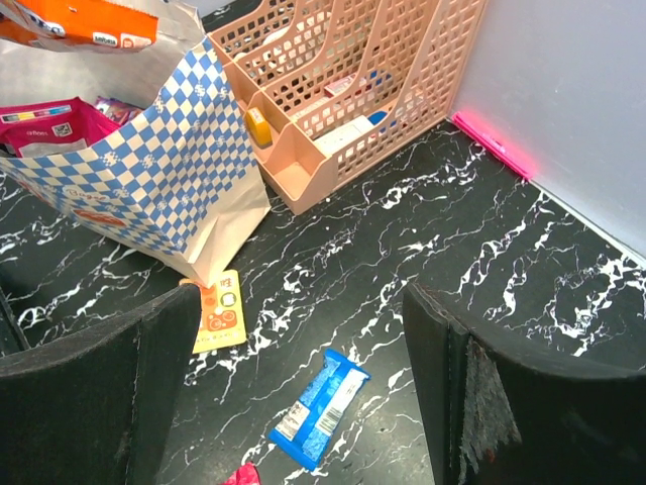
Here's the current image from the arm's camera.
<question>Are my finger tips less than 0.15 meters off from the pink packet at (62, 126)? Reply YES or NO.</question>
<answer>NO</answer>
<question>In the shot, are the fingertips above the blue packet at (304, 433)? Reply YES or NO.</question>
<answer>YES</answer>
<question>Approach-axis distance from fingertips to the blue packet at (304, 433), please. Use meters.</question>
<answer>0.040 meters</answer>
